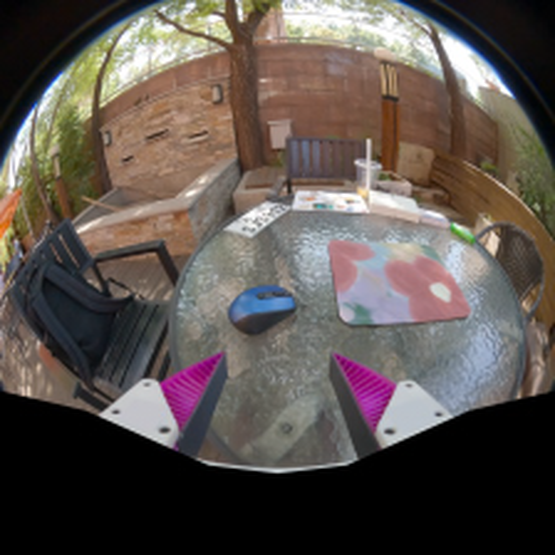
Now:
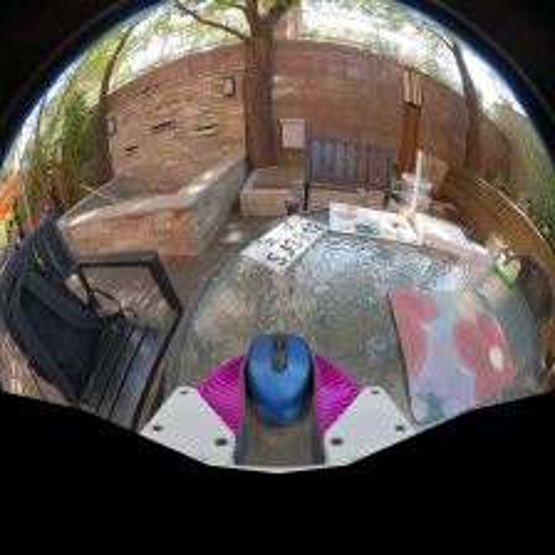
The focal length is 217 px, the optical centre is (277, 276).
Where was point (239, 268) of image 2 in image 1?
[223, 237]
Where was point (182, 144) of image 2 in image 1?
[176, 152]
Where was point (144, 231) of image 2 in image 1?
[147, 234]
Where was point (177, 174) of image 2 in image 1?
[173, 181]
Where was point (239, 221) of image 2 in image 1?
hidden
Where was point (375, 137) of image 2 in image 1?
[360, 131]
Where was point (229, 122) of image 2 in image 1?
[219, 128]
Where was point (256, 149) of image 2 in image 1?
[246, 152]
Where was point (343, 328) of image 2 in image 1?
[289, 264]
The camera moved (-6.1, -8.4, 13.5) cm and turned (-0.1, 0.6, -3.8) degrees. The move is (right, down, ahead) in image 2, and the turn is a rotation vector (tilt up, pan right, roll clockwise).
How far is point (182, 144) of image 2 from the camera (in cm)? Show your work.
Match in image 1: (176, 152)
Lens distortion: too large to triangulate
Depth by eye ≈ 253.2 cm
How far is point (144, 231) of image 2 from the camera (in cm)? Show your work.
Match in image 1: (147, 234)
Lens distortion: too large to triangulate
Depth by eye ≈ 145.7 cm
